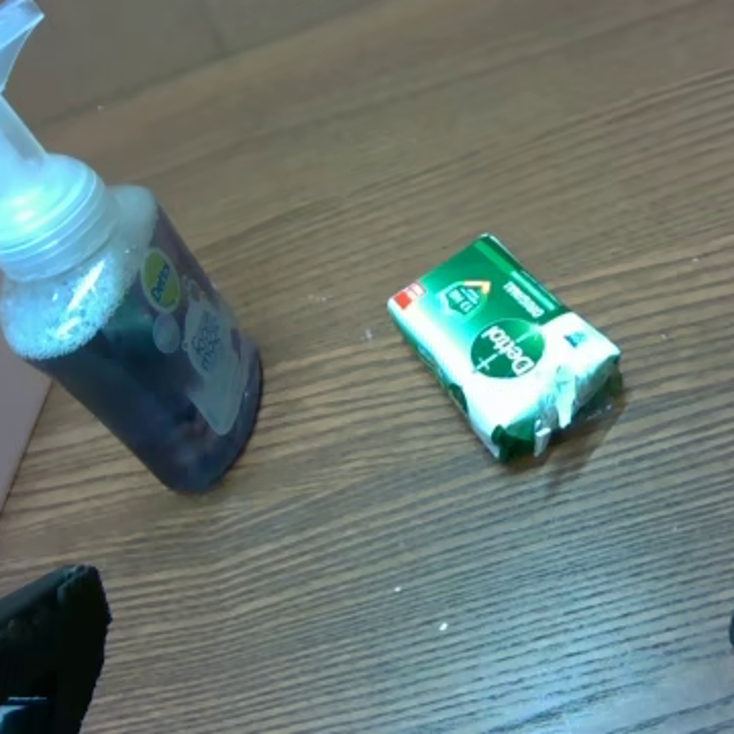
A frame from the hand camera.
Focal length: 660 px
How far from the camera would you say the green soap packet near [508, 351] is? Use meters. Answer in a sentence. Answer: Measured from the camera, the green soap packet near [508, 351] is 0.242 meters away.
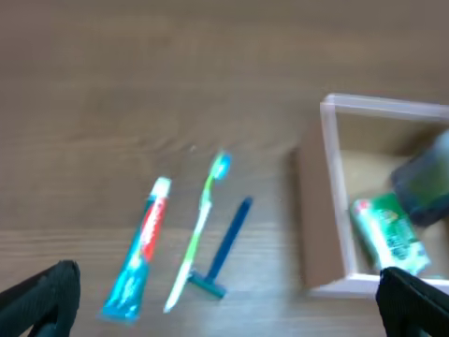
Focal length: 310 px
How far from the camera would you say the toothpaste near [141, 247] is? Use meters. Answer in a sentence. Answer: Measured from the camera, the toothpaste near [141, 247] is 0.312 meters away.
